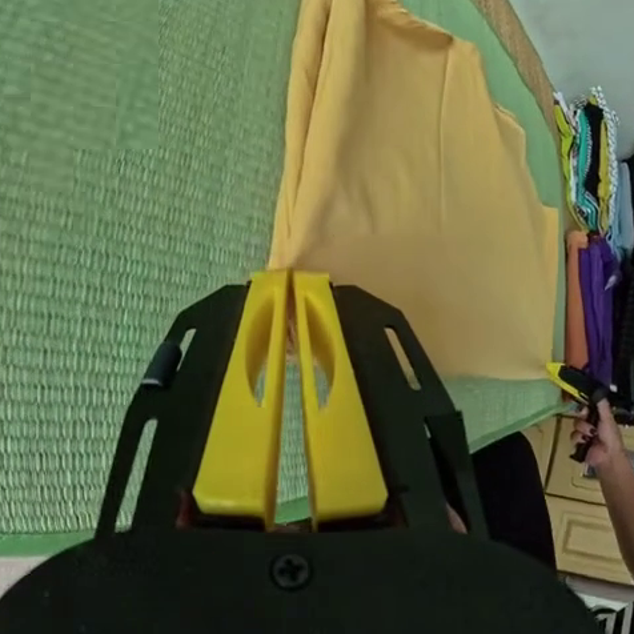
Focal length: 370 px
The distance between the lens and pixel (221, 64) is 200 millimetres.
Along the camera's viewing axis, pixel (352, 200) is 271 millimetres out.
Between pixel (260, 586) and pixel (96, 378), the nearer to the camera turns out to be pixel (260, 586).
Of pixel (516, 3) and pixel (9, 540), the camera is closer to pixel (9, 540).
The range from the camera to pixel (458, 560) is 51 millimetres.
